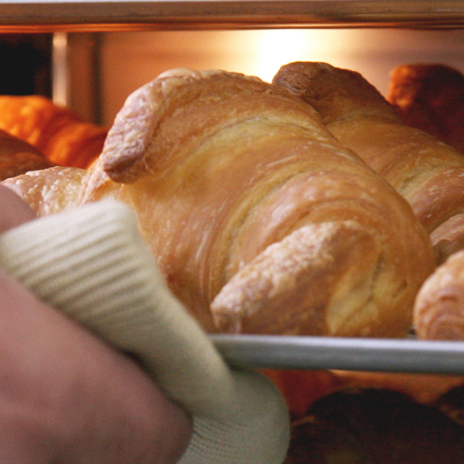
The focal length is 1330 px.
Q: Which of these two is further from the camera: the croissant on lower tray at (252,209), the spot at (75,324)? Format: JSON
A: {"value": "croissant on lower tray at (252,209)"}
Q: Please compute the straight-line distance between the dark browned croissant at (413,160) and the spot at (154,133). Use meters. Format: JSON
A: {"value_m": 0.114}
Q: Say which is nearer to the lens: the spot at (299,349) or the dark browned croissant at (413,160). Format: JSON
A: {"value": "spot at (299,349)"}
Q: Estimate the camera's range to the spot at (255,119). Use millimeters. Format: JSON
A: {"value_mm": 484}
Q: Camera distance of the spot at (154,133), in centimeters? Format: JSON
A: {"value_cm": 46.3}
